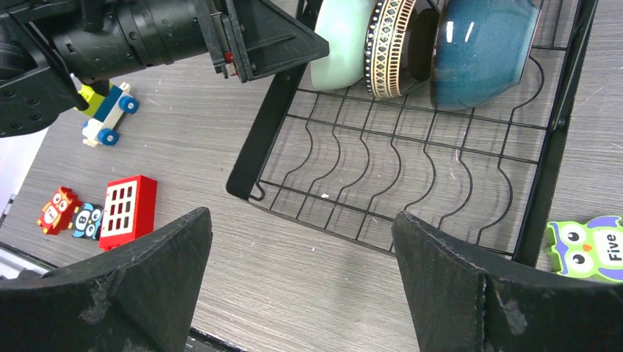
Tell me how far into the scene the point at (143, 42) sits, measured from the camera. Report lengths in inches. Around 9.5 in.
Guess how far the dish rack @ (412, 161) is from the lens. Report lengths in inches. Around 13.6 in.
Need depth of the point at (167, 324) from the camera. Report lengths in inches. Around 4.0 in.
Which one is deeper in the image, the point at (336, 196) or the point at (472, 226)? The point at (336, 196).
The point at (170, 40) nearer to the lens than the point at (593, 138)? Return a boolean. True
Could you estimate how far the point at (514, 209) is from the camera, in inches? Around 11.7 in.
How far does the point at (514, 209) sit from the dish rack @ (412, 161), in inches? Around 4.2 in.
